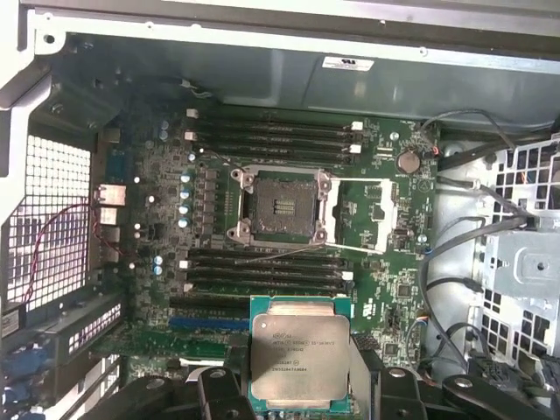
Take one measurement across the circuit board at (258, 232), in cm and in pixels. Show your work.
Real size ≈ 28.8 cm
Endpoints: (126, 228), (430, 238)
Size in the image = √((430 − 126)² + (238 − 228)²) = 304 px
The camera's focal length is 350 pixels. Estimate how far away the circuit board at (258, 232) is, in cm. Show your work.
Distance from the camera = focal length × real size / size in the image = 350 × 28.8 / 304 = 33.2 cm
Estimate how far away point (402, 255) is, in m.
0.335
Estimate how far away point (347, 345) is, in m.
0.149
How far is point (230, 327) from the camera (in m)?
0.322
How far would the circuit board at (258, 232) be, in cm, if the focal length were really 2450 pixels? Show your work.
Distance from the camera = focal length × real size / size in the image = 2450 × 28.8 / 304 = 232.1 cm
